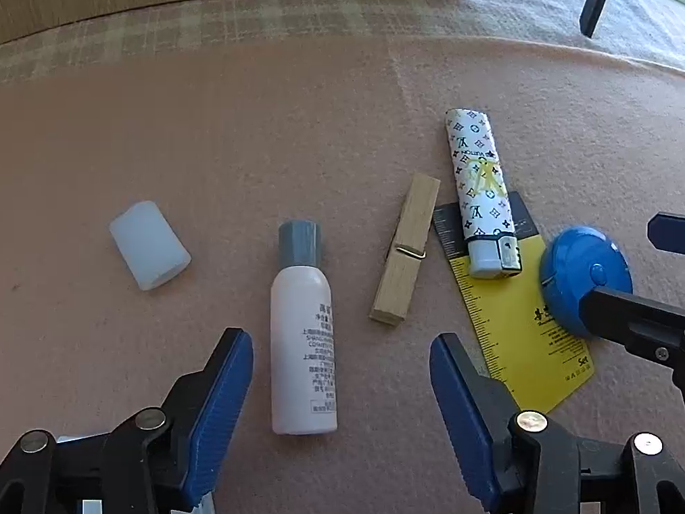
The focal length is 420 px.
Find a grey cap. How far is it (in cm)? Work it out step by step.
Pixel: (299, 244)
Endpoints: (299, 219), (300, 265)
Span in the image = √((300 - 299)² + (265 - 219)²) = 46 px
True span ≈ 1.6 cm
Distance = focal length · true span / span in the image = 420 · 1.6 / 46 = 14.6 cm
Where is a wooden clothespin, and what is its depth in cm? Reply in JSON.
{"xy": [405, 262], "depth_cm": 14.9}
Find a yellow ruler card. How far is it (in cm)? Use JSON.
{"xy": [535, 349], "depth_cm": 15.0}
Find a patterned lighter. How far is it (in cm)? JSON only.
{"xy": [481, 191], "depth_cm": 16.7}
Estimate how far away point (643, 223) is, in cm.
18.7
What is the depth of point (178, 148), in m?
0.17
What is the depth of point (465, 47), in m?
0.22
